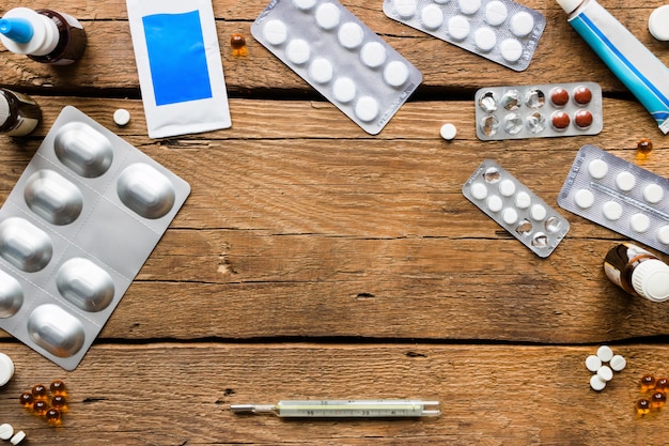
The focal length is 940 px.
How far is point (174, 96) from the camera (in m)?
0.558
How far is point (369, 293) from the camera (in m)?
0.567
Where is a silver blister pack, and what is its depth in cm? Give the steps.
Location: (539, 110)
Edges: (476, 114), (601, 107)
Size in pixels = √((601 - 476)² + (114 - 107)²) = 125 px
Actual size ≈ 7.5 cm
Distance = focal length · actual size / size in pixels = 940 · 7.5 / 125 = 56.4 cm
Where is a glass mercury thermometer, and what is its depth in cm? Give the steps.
Location: (343, 409)
Edges: (230, 409), (437, 409)
Size in pixels = 437 - 230 = 207 px
Actual size ≈ 12.5 cm
Distance = focal length · actual size / size in pixels = 940 · 12.5 / 207 = 56.8 cm
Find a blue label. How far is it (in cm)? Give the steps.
Location: (176, 58)
Edges: (169, 14), (185, 101)
Size in pixels = √((185 - 169)² + (101 - 14)²) = 88 px
Actual size ≈ 5.2 cm
Distance = focal length · actual size / size in pixels = 940 · 5.2 / 88 = 55.5 cm
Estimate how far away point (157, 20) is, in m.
0.556
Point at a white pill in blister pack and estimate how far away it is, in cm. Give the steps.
Location: (515, 208)
Edges: (472, 173), (558, 243)
Size in pixels = √((558 - 472)² + (243 - 173)²) = 111 px
Actual size ≈ 6.6 cm
Distance = focal length · actual size / size in pixels = 940 · 6.6 / 111 = 55.9 cm
